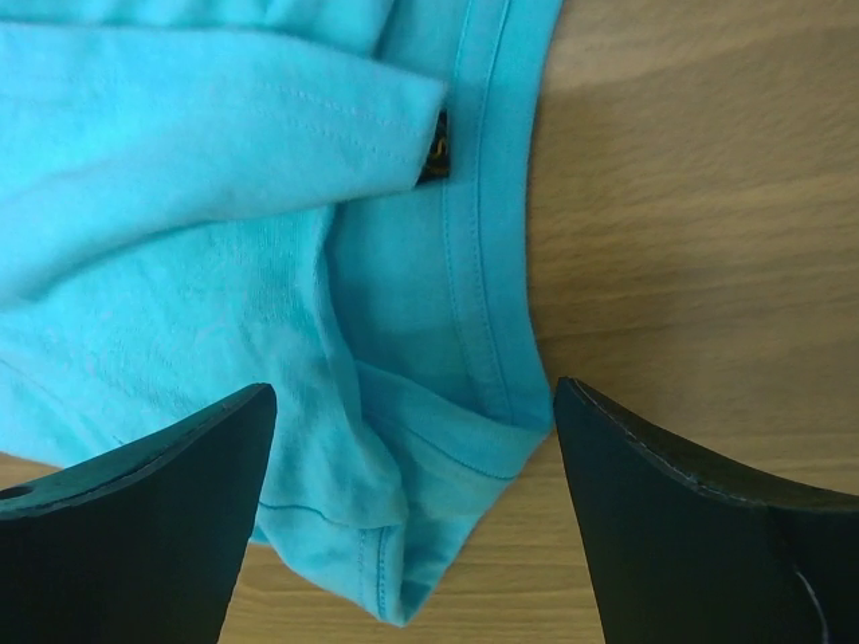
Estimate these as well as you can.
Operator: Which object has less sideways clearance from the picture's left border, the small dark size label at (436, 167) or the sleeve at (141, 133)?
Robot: The sleeve
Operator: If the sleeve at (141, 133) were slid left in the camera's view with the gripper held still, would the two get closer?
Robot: No
